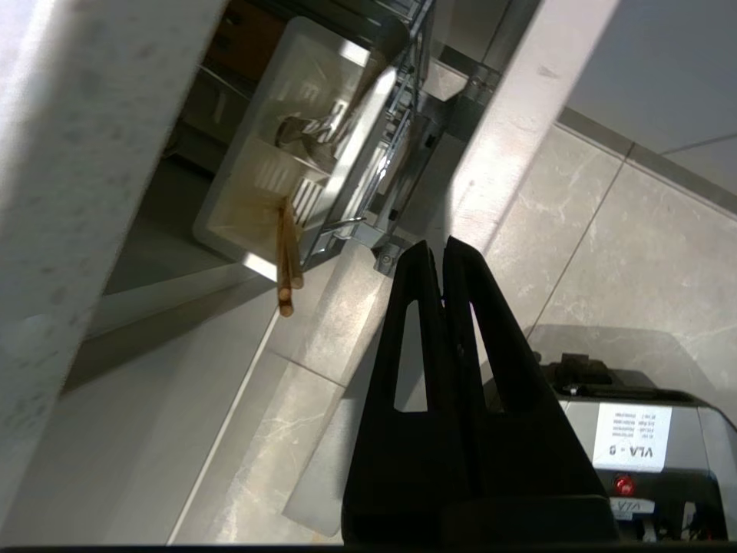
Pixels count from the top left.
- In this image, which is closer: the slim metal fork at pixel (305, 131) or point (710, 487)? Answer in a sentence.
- The nearer one is the slim metal fork at pixel (305, 131).
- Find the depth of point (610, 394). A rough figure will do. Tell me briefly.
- Around 0.70 m.
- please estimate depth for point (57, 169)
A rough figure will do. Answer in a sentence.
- It's 0.08 m away.
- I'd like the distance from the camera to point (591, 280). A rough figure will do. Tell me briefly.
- Depth: 0.90 m.
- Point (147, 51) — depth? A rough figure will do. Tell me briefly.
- Looks like 0.09 m.
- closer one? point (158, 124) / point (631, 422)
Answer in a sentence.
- Point (158, 124) is nearer.
